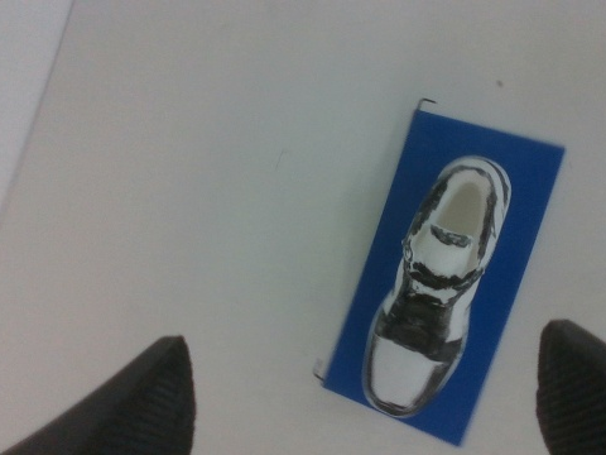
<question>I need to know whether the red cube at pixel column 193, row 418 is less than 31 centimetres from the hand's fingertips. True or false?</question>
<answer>The camera can't see the red cube from here.</answer>
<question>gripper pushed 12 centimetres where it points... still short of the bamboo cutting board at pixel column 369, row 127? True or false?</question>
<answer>I can't answer that: there isn't a bamboo cutting board in the photo.</answer>
